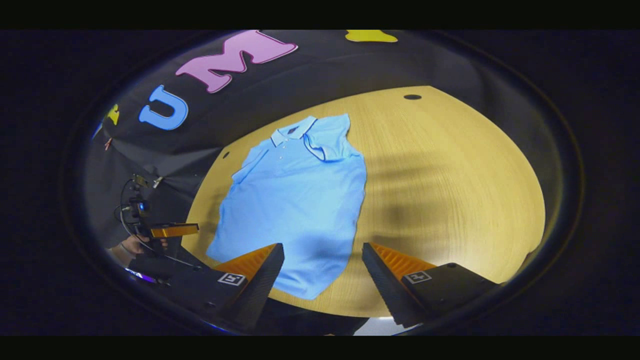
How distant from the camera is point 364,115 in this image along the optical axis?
13.91 inches

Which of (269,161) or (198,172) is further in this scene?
(198,172)

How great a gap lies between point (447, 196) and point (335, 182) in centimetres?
21.3

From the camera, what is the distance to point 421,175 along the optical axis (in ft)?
0.708

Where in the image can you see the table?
[450,175]

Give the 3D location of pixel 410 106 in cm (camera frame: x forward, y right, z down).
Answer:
(29.8, 26.2, -28.2)

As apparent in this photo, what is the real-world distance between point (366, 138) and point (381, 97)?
0.261 metres

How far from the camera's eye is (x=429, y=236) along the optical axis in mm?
167

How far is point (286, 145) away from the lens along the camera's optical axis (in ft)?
1.391

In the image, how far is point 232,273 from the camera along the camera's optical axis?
7.5 centimetres

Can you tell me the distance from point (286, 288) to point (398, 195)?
0.267 metres

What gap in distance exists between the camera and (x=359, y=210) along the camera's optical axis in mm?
239

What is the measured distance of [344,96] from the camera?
1.533 ft

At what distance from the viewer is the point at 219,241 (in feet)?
1.110

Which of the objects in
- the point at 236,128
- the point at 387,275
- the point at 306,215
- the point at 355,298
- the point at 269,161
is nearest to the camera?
the point at 387,275

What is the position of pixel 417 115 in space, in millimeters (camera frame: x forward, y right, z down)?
(272, 253, -224)

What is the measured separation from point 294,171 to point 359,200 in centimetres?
17.5

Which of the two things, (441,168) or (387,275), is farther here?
(441,168)
